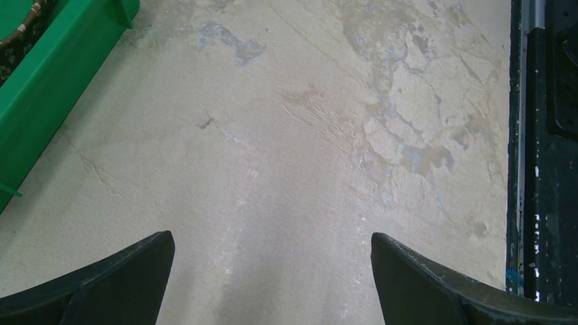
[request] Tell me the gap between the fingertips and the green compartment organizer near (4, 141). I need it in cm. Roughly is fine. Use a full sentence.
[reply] Measured at the fingertips, my distance to the green compartment organizer near (4, 141) is 15 centimeters.
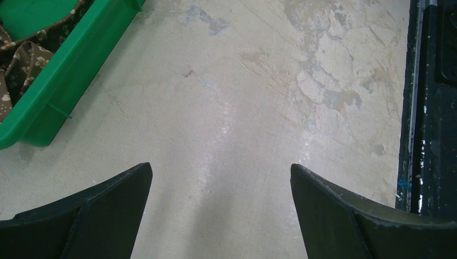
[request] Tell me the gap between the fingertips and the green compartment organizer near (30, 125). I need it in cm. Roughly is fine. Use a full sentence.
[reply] Measured at the fingertips, my distance to the green compartment organizer near (30, 125) is 17 centimeters.
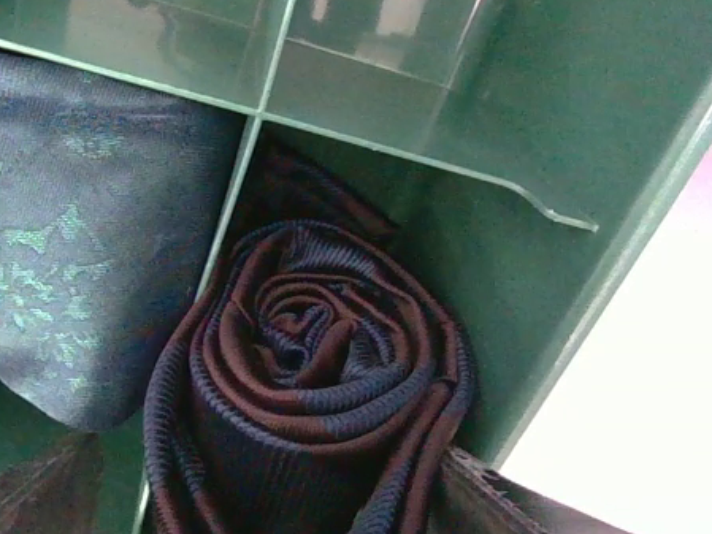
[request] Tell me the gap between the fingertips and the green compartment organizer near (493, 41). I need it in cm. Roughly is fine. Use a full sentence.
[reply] Measured at the fingertips, my distance to the green compartment organizer near (493, 41) is 11 centimeters.
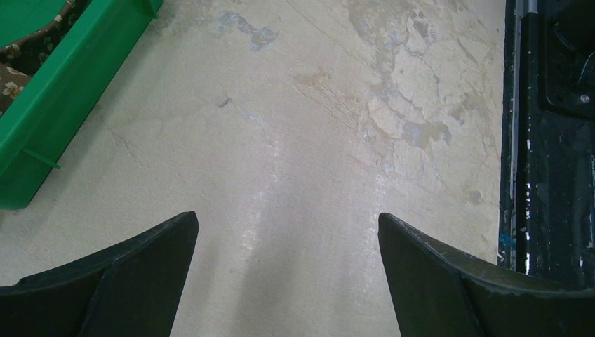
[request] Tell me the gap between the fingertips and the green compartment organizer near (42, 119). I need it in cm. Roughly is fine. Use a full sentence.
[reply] Measured at the fingertips, my distance to the green compartment organizer near (42, 119) is 17 centimeters.
